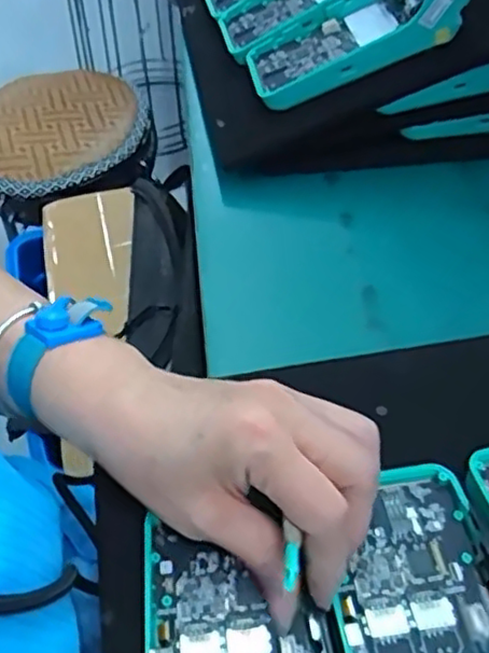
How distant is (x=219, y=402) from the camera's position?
0.950ft

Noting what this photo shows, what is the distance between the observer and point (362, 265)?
1.593 feet

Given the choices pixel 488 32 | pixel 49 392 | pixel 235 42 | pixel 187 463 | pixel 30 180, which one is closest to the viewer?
pixel 187 463

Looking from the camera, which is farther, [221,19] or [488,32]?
[221,19]

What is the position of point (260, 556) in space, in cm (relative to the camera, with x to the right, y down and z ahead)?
(0.6, 9.7, 29.8)

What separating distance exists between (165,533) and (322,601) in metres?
0.08

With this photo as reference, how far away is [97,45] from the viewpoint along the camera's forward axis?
159.7 cm

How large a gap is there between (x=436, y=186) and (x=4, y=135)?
654mm

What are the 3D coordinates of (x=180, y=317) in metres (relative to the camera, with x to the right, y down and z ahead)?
(-0.053, -0.008, 0.549)

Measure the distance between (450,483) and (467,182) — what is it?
0.27 m

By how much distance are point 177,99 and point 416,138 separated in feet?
3.88

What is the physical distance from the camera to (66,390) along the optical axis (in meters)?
0.32

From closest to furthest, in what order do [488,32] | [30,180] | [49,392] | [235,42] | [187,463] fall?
[187,463]
[49,392]
[488,32]
[235,42]
[30,180]

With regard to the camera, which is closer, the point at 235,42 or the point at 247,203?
the point at 247,203

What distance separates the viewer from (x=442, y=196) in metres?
0.51

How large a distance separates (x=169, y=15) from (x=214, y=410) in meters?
1.38

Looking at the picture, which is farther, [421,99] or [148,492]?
[421,99]

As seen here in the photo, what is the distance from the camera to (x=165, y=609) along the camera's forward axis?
308mm

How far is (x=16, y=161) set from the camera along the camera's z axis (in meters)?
0.90

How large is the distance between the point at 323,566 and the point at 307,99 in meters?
0.35

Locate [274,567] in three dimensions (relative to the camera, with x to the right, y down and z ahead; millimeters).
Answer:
(12, 101, 299)

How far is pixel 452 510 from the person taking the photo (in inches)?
13.25

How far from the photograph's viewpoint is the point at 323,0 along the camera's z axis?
21.59 inches
